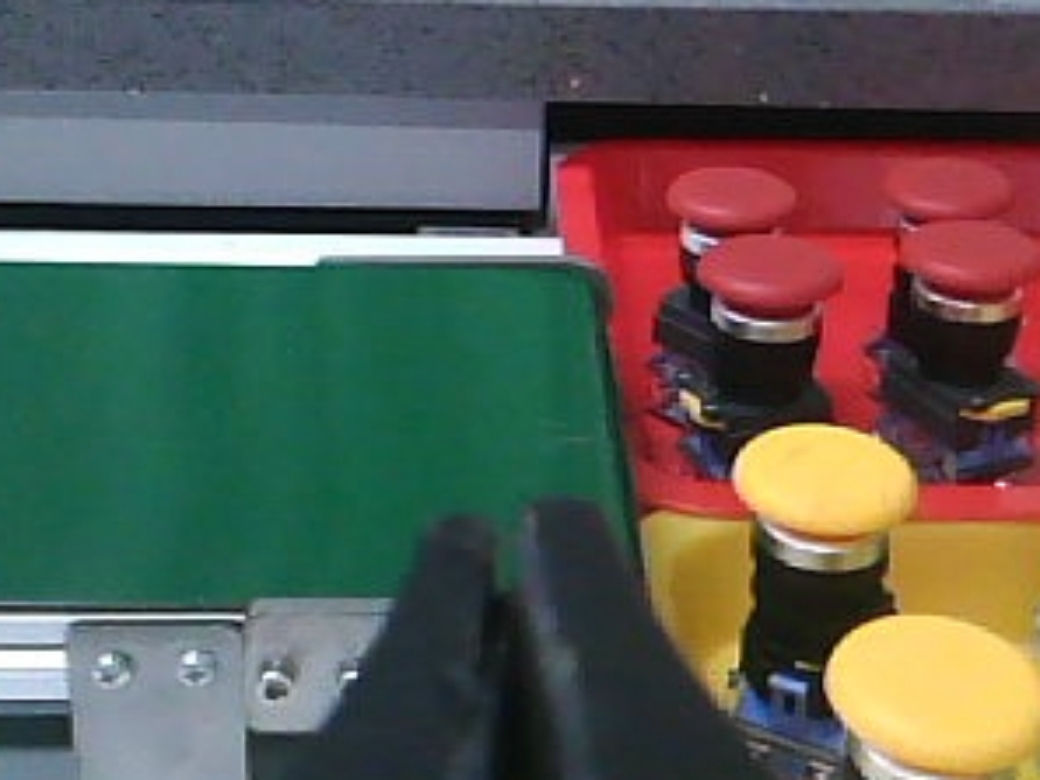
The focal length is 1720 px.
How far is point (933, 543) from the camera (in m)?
0.427
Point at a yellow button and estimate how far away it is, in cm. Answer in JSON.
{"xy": [926, 687], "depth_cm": 29.8}
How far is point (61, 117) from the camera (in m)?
0.637
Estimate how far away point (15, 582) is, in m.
0.330
